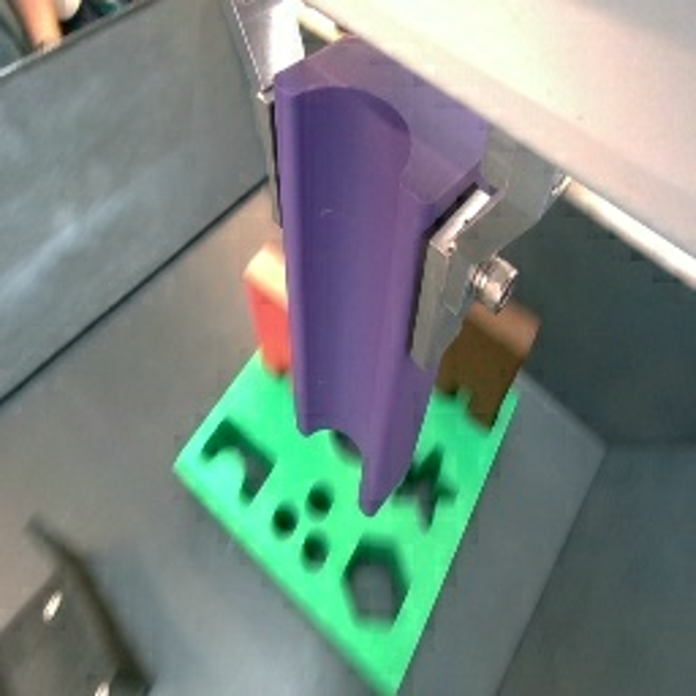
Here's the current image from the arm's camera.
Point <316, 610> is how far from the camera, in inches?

roughly 12.8 inches

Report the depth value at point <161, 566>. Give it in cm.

roughly 38.3 centimeters

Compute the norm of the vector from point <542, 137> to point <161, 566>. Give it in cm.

roughly 41.1 centimeters

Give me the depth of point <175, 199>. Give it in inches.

roughly 21.1 inches

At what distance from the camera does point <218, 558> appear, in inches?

roughly 15.2 inches

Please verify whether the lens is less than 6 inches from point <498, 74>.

yes

